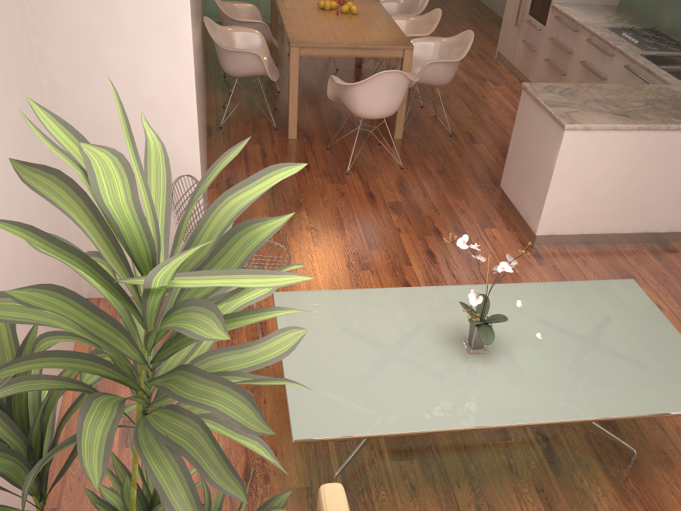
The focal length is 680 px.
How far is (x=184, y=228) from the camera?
3.80ft

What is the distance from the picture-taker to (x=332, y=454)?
3.13m

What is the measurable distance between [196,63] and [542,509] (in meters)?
2.91

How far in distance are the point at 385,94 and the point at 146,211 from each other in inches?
171

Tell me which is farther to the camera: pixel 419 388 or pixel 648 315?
pixel 648 315

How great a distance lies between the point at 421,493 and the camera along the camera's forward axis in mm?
2975

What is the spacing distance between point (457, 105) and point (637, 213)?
8.93 feet

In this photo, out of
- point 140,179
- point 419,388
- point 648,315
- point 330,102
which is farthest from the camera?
point 330,102

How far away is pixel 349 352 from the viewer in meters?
2.90

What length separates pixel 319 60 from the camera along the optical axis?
26.2 feet

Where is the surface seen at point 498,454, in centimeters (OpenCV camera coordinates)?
(76, 95, 320)

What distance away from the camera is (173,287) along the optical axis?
112cm

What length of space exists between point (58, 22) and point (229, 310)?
2.44 meters

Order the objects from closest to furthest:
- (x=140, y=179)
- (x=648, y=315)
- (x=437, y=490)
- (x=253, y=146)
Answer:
(x=140, y=179) → (x=437, y=490) → (x=648, y=315) → (x=253, y=146)

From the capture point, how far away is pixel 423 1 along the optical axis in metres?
7.36

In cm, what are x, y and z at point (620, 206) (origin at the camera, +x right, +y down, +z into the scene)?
(193, -33, 478)

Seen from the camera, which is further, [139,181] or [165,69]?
[165,69]

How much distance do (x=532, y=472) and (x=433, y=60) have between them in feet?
14.3

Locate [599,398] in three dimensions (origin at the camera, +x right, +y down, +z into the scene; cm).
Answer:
(106, 58, 277)

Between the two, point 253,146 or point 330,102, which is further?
point 330,102

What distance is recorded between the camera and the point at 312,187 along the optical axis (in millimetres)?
5384

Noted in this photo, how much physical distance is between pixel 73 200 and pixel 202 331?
0.34 meters

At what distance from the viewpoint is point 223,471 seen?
45.7 inches
